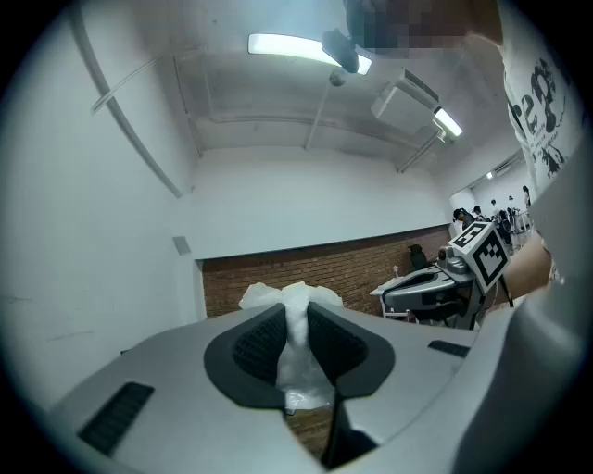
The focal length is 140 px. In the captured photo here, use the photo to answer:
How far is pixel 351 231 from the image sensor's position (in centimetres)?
208.8

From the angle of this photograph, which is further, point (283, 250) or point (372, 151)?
point (372, 151)

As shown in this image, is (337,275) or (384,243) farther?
(384,243)

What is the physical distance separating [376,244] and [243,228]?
7.251ft

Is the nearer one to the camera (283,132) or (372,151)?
(283,132)

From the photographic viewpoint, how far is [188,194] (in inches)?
60.94

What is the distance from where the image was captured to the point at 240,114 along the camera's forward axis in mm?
1662

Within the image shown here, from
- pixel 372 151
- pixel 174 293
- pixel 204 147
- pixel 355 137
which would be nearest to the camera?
pixel 174 293

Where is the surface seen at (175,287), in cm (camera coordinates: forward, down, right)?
(121.0, 59.1, -135.0)

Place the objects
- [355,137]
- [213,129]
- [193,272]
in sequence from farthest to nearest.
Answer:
[355,137] → [213,129] → [193,272]

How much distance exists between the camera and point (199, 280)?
5.027 ft

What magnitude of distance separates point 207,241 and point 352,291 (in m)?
2.167

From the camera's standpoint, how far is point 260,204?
1.928m

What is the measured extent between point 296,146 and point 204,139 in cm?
166.7

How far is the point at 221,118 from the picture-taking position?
164.0 cm

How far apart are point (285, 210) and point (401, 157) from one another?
11.344 ft

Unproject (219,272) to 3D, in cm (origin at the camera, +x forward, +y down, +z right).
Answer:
(168.1, 50.9, -103.5)

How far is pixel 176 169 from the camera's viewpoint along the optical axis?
4.309 ft

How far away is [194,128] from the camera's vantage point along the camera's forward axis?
1.578m

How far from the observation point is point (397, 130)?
2163 millimetres

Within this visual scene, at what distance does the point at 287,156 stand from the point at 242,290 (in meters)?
2.279

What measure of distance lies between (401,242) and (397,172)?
6.113 feet

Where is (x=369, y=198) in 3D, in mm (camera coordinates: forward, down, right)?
(2395, -667, 1334)
